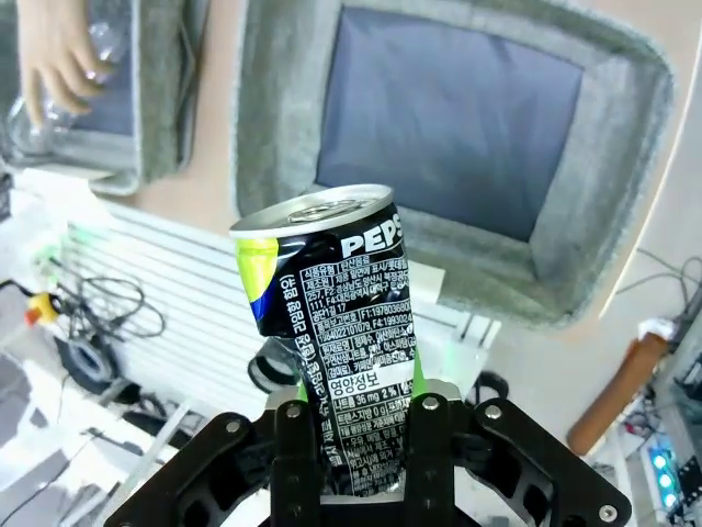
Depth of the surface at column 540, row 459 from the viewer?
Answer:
8.1 centimeters
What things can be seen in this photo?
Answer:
Gripper, Pepsi can, grey bins, hand, clear plastic items, cables, brown cylinder
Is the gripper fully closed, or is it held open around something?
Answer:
Held open around an object
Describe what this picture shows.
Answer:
A black robotic gripper holds a crumpled black Pepsi can with Korean text above a workspace with grey fabric-like bins, a hand reaching into one of them, and scattered cables.
